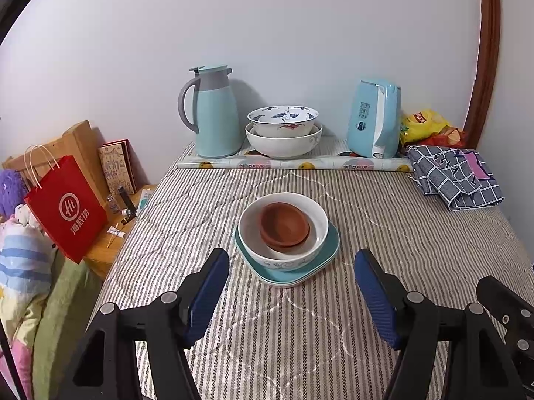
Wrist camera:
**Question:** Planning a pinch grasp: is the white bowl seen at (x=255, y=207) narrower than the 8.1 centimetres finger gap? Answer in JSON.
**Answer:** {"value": false}

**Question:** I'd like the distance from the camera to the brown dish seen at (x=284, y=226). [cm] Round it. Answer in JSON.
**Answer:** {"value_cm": 33}

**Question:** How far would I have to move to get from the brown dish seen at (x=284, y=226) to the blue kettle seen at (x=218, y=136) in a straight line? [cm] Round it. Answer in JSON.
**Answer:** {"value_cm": 34}

